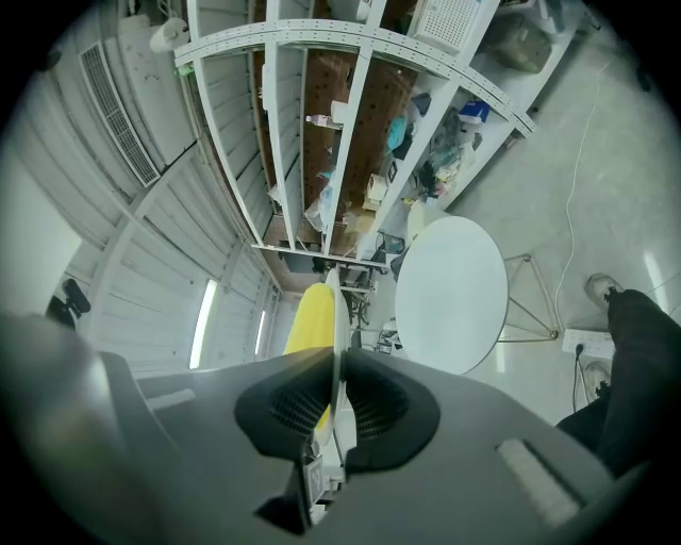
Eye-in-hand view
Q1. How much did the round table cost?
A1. The photo can't show what the table cost.

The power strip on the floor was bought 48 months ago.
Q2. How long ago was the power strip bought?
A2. 48 months ago

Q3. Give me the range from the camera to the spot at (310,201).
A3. 1.96m

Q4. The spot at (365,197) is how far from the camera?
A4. 1.27m

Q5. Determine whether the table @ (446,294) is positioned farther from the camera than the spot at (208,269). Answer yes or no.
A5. No

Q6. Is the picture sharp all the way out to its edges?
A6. No, it gets blurry and dark towards the edges, especially at the lower left.

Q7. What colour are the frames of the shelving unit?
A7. White

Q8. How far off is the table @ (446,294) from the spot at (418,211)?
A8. 0.82m

